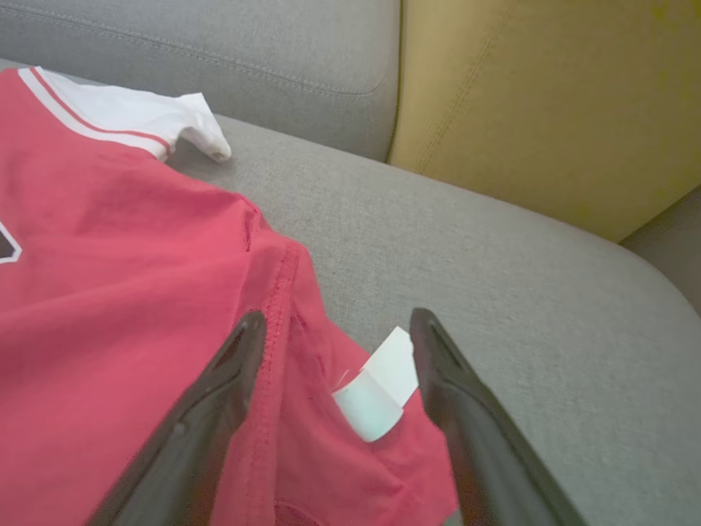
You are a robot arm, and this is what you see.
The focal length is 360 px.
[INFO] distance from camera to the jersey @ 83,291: 0.131 m
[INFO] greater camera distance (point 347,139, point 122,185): Point 347,139
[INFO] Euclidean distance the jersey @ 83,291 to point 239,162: 0.148 m
